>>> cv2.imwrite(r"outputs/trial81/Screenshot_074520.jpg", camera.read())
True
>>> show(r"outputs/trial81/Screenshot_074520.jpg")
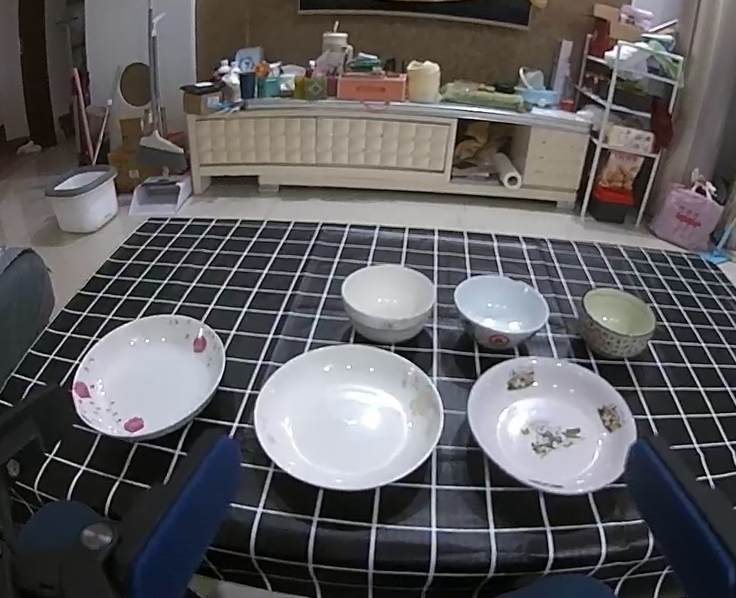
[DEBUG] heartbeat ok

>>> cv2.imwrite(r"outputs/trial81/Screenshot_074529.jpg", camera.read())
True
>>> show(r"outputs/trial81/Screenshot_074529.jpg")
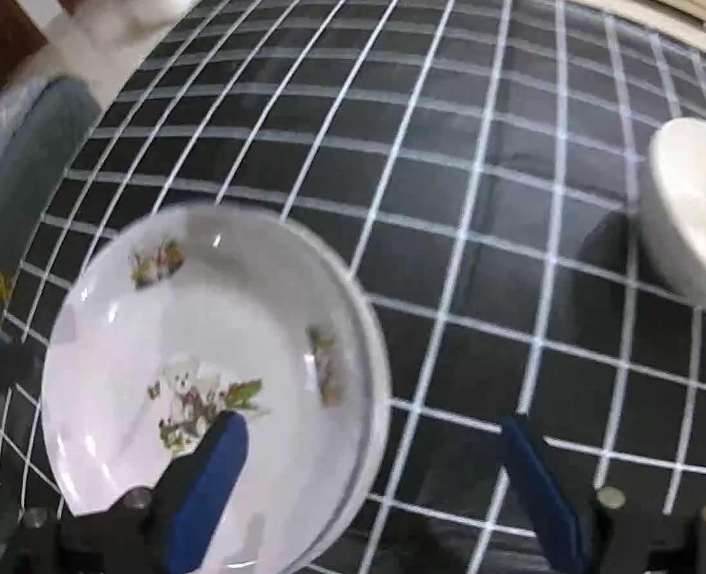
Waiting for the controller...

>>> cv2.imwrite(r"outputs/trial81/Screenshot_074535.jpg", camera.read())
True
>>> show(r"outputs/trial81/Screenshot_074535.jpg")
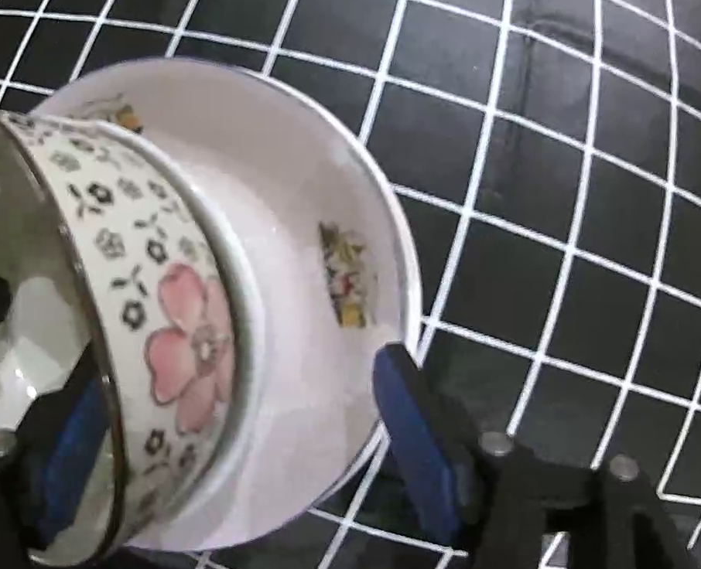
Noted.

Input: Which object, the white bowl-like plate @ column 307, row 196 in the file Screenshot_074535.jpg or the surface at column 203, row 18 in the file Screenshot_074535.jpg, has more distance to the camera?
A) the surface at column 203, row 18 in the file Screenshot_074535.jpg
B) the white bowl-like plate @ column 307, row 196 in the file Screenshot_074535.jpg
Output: A
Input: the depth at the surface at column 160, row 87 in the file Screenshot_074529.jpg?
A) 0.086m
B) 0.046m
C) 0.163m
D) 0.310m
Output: D
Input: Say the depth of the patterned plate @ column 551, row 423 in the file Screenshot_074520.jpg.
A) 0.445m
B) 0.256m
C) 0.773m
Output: A
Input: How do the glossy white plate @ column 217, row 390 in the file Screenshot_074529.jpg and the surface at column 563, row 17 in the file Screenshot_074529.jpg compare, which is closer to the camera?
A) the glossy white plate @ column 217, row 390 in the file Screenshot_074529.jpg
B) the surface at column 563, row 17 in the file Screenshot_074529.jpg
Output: A
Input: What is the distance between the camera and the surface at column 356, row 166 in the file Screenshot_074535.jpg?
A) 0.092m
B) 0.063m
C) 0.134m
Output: C
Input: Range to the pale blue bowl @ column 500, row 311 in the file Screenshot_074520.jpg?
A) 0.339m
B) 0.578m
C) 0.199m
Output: B
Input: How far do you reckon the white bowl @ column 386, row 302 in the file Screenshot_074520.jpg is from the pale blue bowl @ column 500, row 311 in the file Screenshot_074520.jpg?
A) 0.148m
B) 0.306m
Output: A
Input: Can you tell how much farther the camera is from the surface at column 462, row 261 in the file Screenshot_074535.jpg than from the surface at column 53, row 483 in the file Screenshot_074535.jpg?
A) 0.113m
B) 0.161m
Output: A
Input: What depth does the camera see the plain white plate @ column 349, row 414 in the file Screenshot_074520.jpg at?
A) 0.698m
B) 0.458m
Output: B
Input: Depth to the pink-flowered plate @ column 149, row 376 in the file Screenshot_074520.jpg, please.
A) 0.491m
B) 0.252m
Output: A
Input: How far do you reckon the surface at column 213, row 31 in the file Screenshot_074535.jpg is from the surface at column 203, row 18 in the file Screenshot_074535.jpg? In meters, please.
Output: 0.010m
